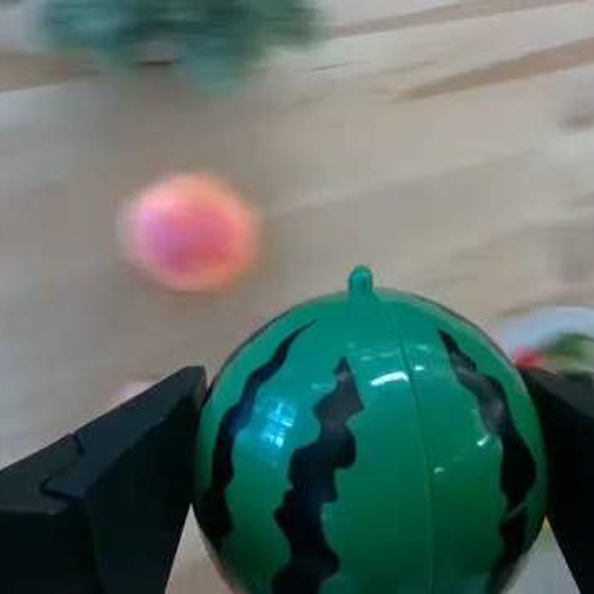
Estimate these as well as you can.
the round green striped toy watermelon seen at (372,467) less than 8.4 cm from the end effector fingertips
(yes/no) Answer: Yes
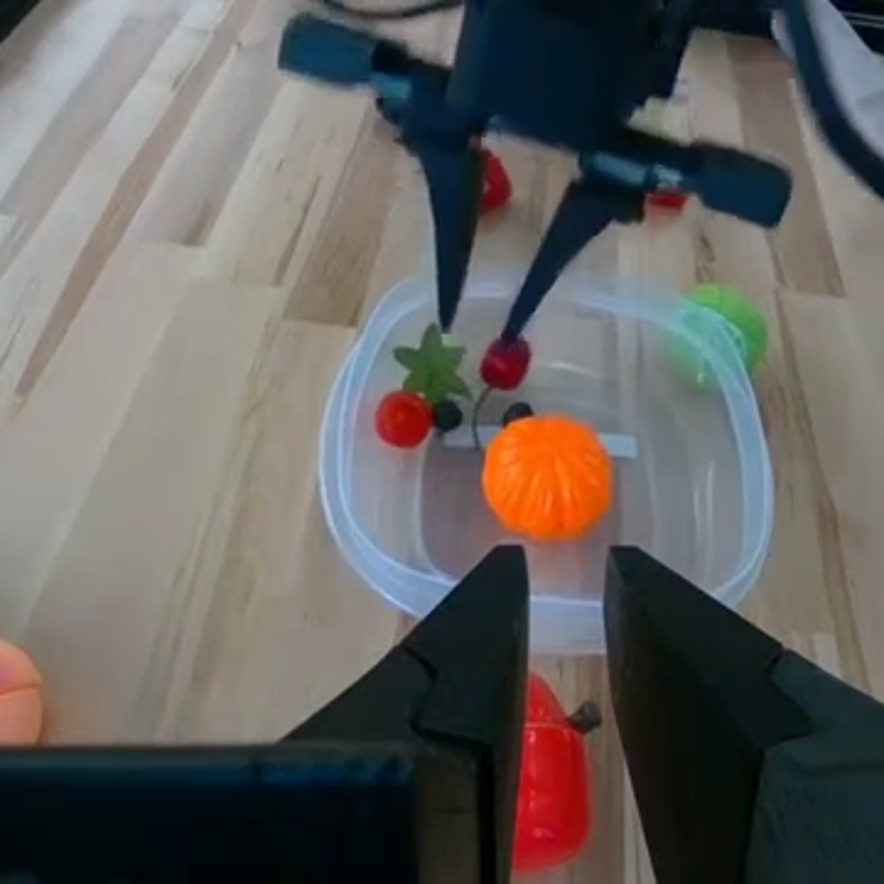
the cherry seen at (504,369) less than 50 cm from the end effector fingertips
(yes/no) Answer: Yes
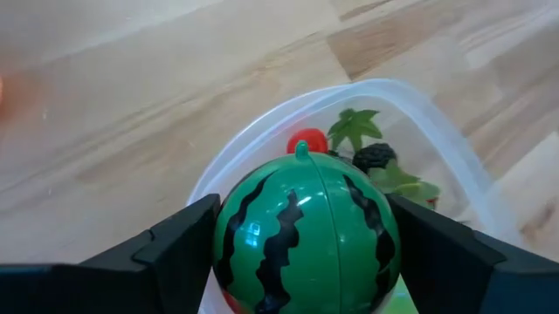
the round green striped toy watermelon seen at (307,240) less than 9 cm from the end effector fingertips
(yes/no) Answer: Yes
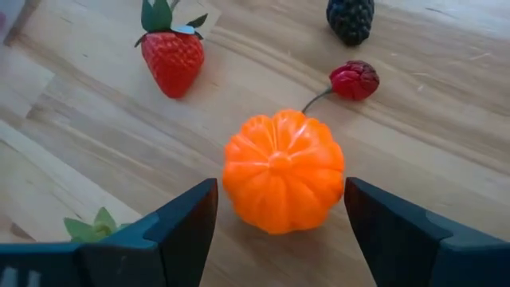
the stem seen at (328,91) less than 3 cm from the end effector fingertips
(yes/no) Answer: No
